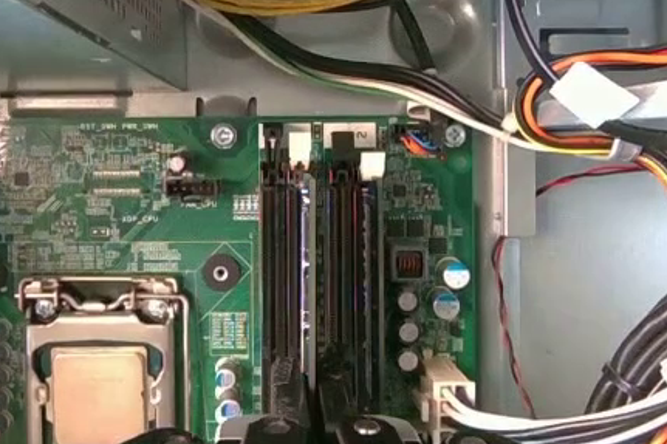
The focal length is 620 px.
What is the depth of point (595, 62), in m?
0.147
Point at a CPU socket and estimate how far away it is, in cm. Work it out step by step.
Location: (101, 392)
Edges: (26, 381), (188, 372)
Size in the image = √((188 − 26)² + (381 − 372)²) = 162 px
Physical size ≈ 5.0 cm
Distance from the camera = focal length × physical size ÷ size in the image = 620 × 5.0 ÷ 162 = 19.1 cm
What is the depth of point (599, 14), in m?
0.198
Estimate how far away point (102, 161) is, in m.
0.195
